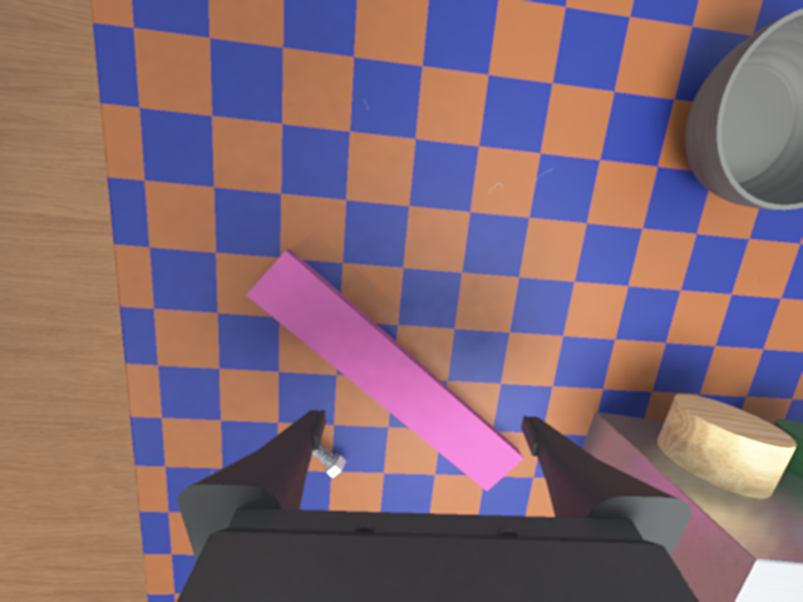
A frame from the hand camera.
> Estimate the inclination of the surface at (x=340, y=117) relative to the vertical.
90°
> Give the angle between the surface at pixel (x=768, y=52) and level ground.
54°
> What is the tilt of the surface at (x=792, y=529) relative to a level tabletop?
90°
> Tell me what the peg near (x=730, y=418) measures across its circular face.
0.039 metres
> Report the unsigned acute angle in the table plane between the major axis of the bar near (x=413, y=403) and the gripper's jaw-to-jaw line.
42°
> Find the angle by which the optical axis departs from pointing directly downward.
15°
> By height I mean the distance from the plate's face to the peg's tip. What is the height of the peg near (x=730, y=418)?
0.022 metres
